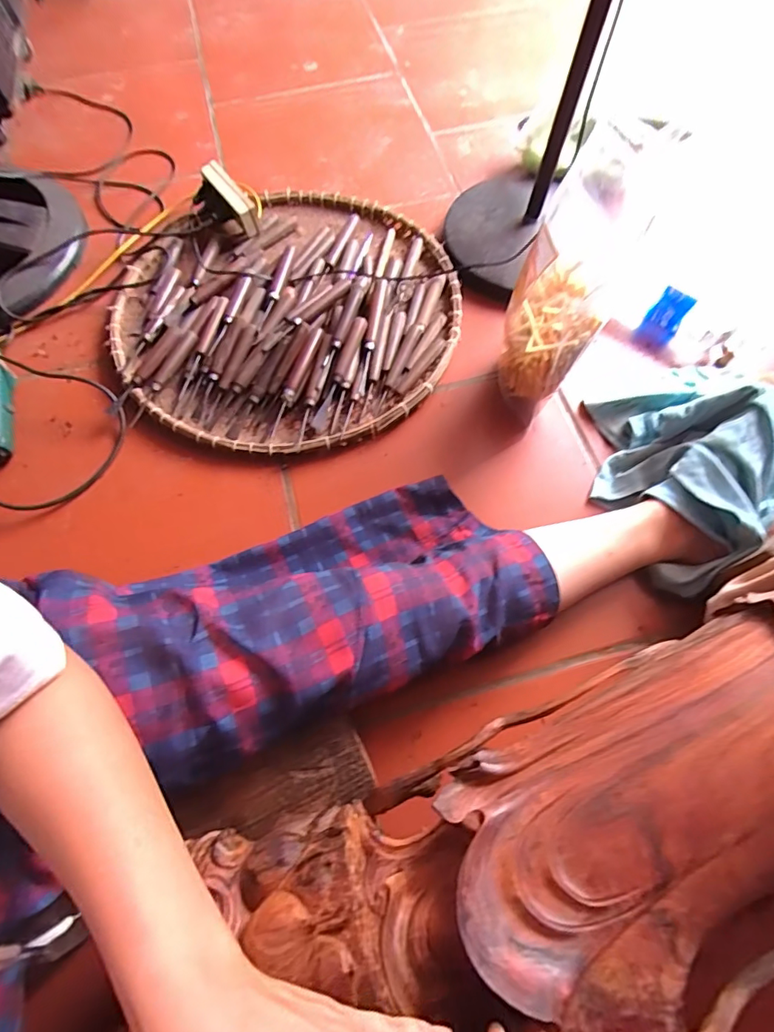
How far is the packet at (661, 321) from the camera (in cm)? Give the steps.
Edges: (682, 291), (645, 347)
Real size ~ 10.2 cm
Size in pixels = sqrt((682 - 645)**2 + (347 - 291)**2) = 67 px
Focal length ~ 480 px
Depth = focal length * real size / size in pixels = 480 * 10.2 / 67 = 73.1 cm
